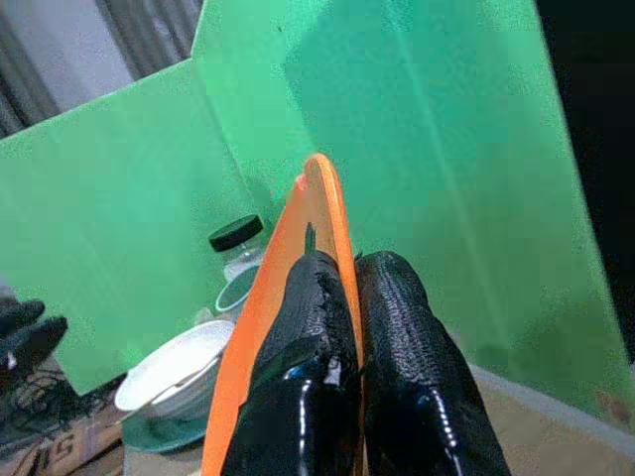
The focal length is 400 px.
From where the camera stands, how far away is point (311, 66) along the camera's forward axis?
349mm

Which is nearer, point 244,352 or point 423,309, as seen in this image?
point 423,309

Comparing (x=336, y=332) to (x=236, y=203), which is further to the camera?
(x=236, y=203)

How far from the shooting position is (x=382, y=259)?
0.282ft

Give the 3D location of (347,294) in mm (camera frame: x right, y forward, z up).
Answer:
(6, 79, -12)

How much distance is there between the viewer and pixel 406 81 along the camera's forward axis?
25.7 centimetres

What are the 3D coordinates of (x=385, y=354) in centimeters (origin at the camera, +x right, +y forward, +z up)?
(1.1, 6.3, -1.9)

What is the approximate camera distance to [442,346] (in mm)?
64

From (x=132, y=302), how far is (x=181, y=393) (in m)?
0.36

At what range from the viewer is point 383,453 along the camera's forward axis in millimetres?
61

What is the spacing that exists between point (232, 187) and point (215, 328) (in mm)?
290

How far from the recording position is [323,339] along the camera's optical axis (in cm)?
6.3

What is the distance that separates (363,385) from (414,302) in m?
0.02

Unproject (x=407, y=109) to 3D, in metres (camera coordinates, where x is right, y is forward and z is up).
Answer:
(0.061, 0.267, 0.084)

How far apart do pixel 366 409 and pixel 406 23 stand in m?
0.23

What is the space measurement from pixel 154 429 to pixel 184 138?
1.557ft

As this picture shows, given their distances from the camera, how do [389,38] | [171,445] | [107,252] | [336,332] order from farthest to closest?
1. [107,252]
2. [171,445]
3. [389,38]
4. [336,332]

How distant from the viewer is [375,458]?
0.204 ft

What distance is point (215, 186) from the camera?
73.7cm

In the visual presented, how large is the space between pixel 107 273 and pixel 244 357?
1.801 ft

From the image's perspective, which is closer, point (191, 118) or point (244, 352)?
point (244, 352)

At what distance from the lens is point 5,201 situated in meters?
0.65

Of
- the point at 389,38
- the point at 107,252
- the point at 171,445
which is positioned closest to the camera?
the point at 389,38
